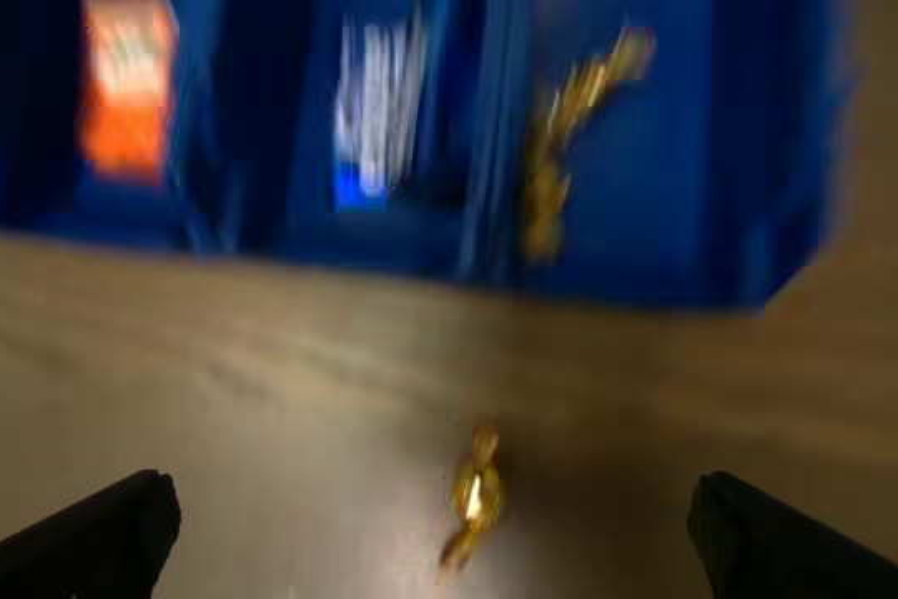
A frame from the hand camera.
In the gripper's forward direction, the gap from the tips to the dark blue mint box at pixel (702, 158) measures 166 mm.
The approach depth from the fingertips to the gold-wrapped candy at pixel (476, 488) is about 89 mm.
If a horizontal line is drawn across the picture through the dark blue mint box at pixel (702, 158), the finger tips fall below it.
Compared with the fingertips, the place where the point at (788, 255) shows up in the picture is higher.
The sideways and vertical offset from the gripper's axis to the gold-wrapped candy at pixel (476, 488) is 12 mm right and 99 mm down.
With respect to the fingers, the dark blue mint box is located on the right.
